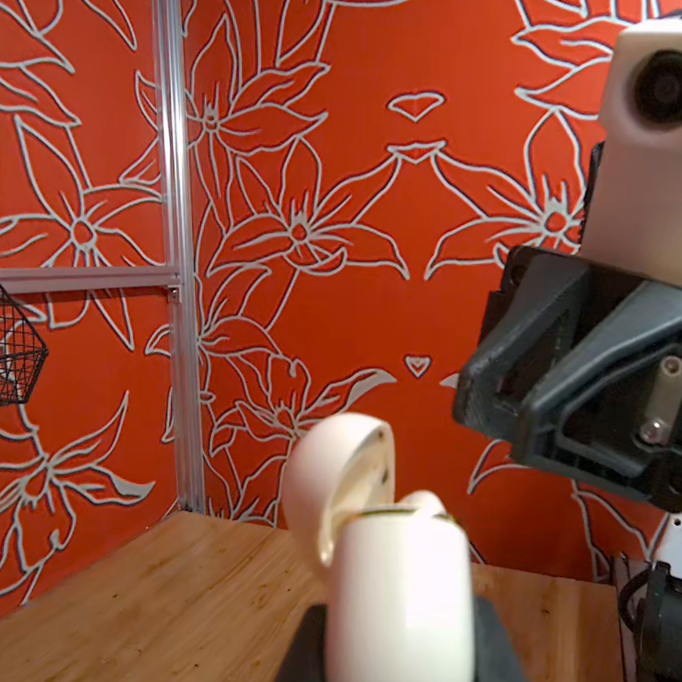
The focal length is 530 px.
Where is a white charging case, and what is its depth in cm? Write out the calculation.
Location: (389, 550)
Opposite edges: (329, 608), (470, 576)
Size in the image = sqrt((470 - 329)^2 + (608 - 576)^2) = 145 px
Actual size: about 2.1 cm
Distance = focal length * actual size / size in the image = 530 * 2.1 / 145 = 7.7 cm
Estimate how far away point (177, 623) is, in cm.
63.2
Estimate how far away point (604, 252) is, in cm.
19.6
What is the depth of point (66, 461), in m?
0.761
